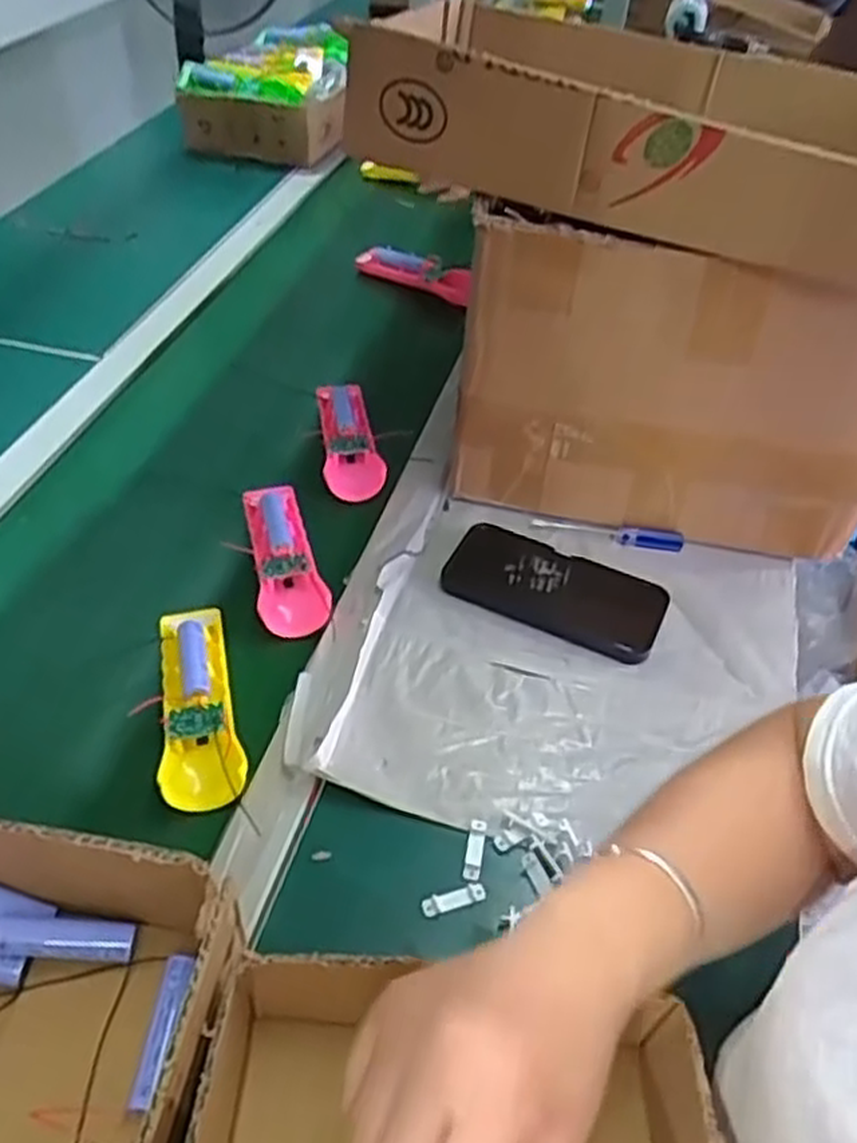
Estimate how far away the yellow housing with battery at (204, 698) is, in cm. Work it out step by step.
Endpoints: (203, 609), (201, 813)
Physical span ≈ 13.6 cm
Span in the image = √((203 - 201)² + (813 - 609)²) = 204 px
Focal length ≈ 870 px
Depth = focal length · physical span / span in the image = 870 · 13.6 / 204 = 58.0 cm
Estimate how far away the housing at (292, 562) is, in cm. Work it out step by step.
Endpoints: (278, 486), (299, 639)
Physical span ≈ 12.1 cm
Span in the image = √((299 - 278)² + (639 - 486)²) = 154 px
Depth = focal length · physical span / span in the image = 870 · 12.1 / 154 = 68.4 cm
